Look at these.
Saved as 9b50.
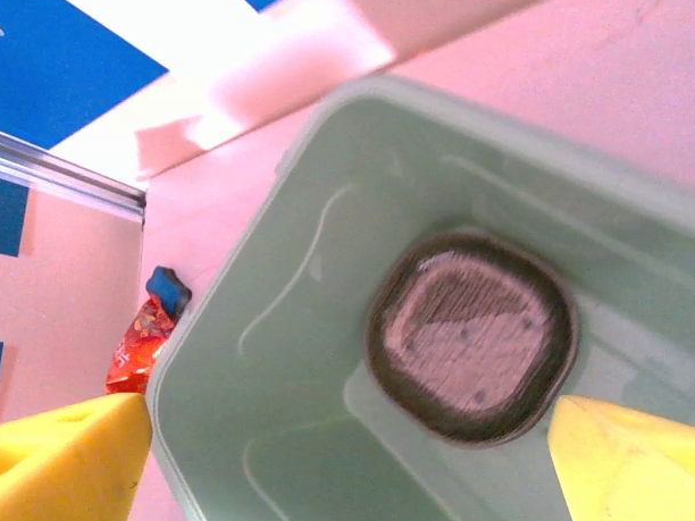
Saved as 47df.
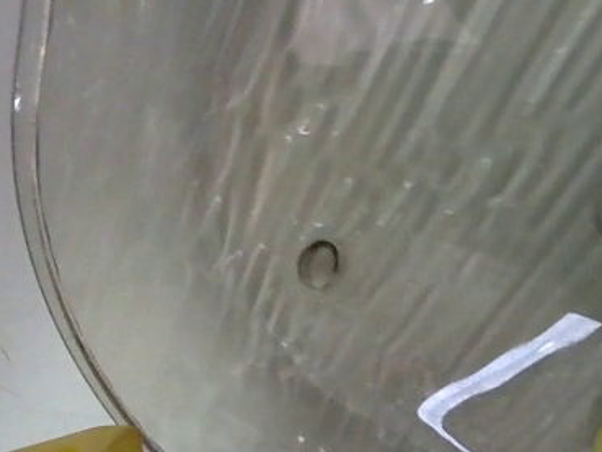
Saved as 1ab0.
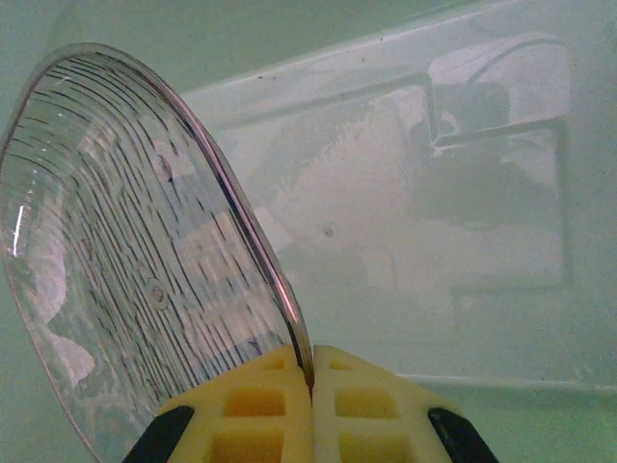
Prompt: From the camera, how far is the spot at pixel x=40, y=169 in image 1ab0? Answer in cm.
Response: Roughly 14.1 centimetres.

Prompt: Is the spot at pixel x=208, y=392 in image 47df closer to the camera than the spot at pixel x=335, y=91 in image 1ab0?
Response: Yes.

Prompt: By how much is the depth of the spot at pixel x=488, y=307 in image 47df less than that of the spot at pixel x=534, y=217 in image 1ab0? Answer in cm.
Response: 9.9 centimetres.

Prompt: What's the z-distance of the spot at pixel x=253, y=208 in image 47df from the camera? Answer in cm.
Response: Roughly 9.3 centimetres.

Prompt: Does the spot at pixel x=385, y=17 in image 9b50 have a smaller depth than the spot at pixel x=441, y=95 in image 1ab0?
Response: No.

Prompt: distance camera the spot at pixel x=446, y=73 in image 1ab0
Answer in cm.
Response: Roughly 18.4 centimetres.

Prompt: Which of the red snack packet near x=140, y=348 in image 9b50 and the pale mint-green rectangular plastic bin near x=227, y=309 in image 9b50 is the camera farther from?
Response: The red snack packet.

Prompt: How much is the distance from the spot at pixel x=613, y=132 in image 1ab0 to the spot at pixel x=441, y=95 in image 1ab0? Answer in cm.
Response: Roughly 7.6 centimetres.

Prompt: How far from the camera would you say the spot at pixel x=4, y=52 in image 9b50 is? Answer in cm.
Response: Roughly 43.2 centimetres.

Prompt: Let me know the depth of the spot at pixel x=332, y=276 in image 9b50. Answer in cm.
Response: Roughly 32.6 centimetres.

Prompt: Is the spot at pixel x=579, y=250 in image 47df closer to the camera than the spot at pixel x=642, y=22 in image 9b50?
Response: Yes.

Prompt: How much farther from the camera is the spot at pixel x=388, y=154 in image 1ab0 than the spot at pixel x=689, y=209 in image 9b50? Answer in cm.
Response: 5.9 centimetres.

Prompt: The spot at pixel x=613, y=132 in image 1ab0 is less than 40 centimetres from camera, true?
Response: Yes.

